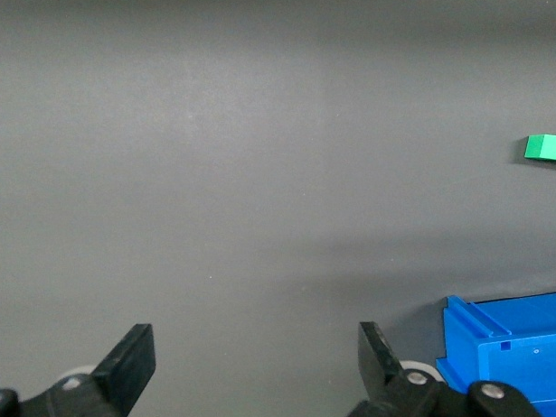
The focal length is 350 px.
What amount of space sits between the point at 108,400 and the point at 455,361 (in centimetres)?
60.0

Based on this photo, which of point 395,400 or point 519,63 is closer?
point 395,400

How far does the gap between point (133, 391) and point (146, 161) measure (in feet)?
1.606

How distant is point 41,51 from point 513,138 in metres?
0.758

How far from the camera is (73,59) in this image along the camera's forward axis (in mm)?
549

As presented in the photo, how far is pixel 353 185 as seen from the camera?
57.0cm

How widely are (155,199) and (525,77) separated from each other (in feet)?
2.033

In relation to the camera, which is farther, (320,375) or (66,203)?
(320,375)

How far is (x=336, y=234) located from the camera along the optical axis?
0.582 meters

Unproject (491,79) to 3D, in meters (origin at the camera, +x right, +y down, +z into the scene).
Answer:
(0.334, -0.201, 0.545)

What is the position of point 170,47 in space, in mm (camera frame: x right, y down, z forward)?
(-167, -250, 544)

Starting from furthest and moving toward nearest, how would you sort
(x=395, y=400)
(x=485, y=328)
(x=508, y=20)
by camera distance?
(x=508, y=20), (x=485, y=328), (x=395, y=400)

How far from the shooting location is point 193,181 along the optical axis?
1.879 ft

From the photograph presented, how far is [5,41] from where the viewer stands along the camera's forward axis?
1.793ft

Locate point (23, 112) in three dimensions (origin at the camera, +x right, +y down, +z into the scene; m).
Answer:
(-0.407, -0.154, 0.561)

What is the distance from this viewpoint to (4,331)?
2.013ft

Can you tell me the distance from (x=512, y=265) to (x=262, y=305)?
42.9 centimetres

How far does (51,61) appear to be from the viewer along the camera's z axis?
1.804 feet

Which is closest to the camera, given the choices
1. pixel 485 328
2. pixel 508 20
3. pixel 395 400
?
pixel 395 400

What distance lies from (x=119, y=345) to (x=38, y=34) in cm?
61.0

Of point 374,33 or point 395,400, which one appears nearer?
point 395,400

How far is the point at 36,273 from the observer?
59.8 centimetres

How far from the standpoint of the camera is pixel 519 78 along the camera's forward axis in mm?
544
